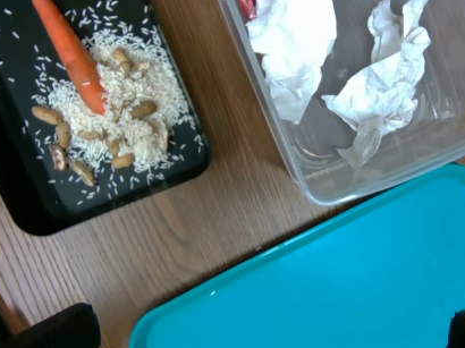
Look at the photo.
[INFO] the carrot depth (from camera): 32.0 centimeters
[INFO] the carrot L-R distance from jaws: 17.3 centimeters to the left
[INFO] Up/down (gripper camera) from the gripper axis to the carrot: Up
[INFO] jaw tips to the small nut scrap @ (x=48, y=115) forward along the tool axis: 26.9 centimeters
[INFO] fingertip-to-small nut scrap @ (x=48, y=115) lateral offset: 21.3 centimeters to the left
